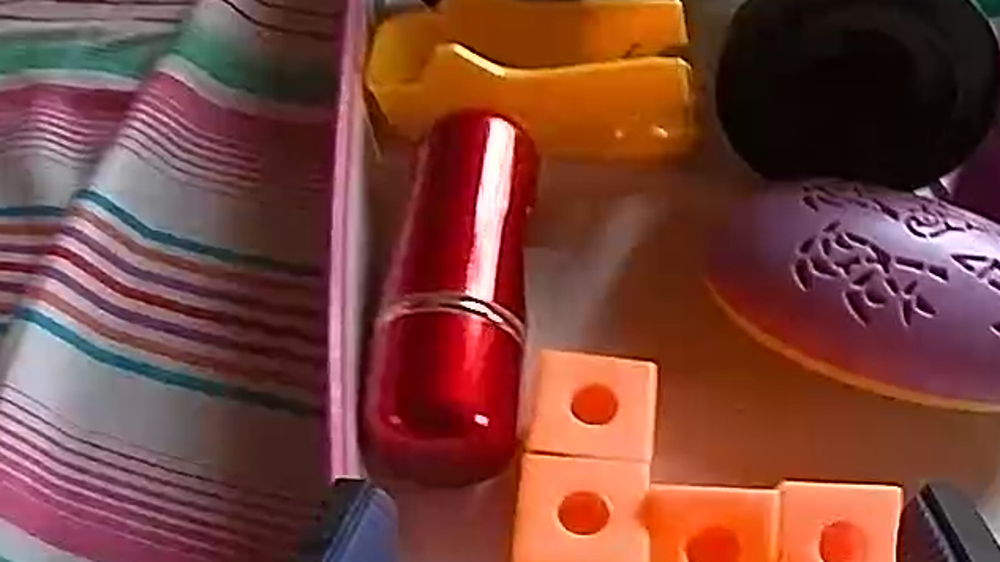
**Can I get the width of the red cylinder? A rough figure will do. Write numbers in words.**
one inch

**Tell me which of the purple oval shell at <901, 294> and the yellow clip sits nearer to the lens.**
the purple oval shell

